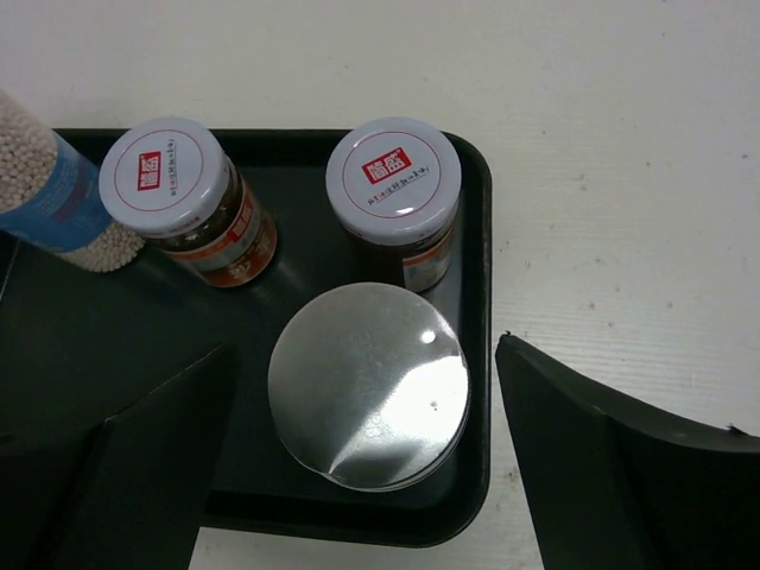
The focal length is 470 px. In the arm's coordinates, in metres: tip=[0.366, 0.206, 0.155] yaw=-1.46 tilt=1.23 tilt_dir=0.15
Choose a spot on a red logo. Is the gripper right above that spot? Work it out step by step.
Red logo: pixel (392, 163)
Spot straight below the gripper: (370, 356)
Error right in the picture ≈ 0.007 m
Error up in the picture ≈ 0.093 m
Picture right, in the arm's axes = (cos(yaw), sin(yaw)) = (cos(-1.46), sin(-1.46)) = (0.111, -0.994)
Picture up, in the arm's axes = (-sin(yaw), cos(yaw)) = (0.994, 0.111)
Move = error right × picture right + error up × picture up = 0.007 × (0.111, -0.994) + 0.093 × (0.994, 0.111) = (0.093, 0.003) m
Goal = tip + move = (0.366, 0.206) + (0.093, 0.003) = (0.459, 0.209) m
Length of the move = √(0.093² + 0.003²) = 0.093 m
Lined up (within 0.02 m)? 0.093 ≥ 0.02, so no
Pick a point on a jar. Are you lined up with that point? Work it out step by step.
Jar: pixel (172, 187)
Spot straight below the gripper: (370, 356)
Error right in the picture ≈ -0.095 m
Error up in the picture ≈ 0.087 m
Picture right, in the arm's axes = (cos(yaw), sin(yaw)) = (cos(-1.46), sin(-1.46)) = (0.111, -0.994)
Picture up, in the arm's axes = (-sin(yaw), cos(yaw)) = (0.994, 0.111)
Move = error right × picture right + error up × picture up = -0.095 × (0.111, -0.994) + 0.087 × (0.994, 0.111) = (0.076, 0.104) m
Goal = tip + move = (0.366, 0.206) + (0.076, 0.104) = (0.442, 0.310) m
Length of the move = √(0.076² + 0.104²) = 0.129 m
Lined up (within 0.02 m)? 0.129 ≥ 0.02, so no
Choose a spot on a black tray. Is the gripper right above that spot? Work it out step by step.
Black tray: pixel (88, 339)
Spot straight below the gripper: (370, 356)
Error right in the picture ≈ -0.201 m
Error up in the picture ≈ 0.041 m
Picture right, in the arm's axes = (cos(yaw), sin(yaw)) = (cos(-1.46), sin(-1.46)) = (0.111, -0.994)
Picture up, in the arm's axes = (-sin(yaw), cos(yaw)) = (0.994, 0.111)
Move = error right × picture right + error up × picture up = -0.201 × (0.111, -0.994) + 0.041 × (0.994, 0.111) = (0.018, 0.204) m
Goal = tip + move = (0.366, 0.206) + (0.018, 0.204) = (0.384, 0.410) m
Length of the move = √(0.018² + 0.204²) = 0.205 m
Lined up (within 0.02 m)? 0.205 ≥ 0.02, so no
